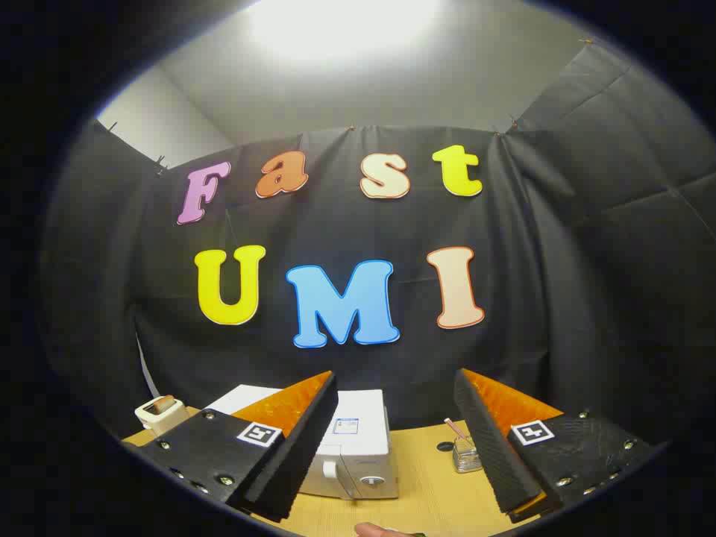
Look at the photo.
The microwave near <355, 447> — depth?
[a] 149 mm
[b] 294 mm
b
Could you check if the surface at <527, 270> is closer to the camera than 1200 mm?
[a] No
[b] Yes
b
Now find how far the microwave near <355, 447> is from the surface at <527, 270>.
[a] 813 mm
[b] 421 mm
a
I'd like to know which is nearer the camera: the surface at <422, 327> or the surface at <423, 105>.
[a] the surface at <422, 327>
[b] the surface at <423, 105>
a
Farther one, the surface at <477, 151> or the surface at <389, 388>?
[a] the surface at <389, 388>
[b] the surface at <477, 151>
b
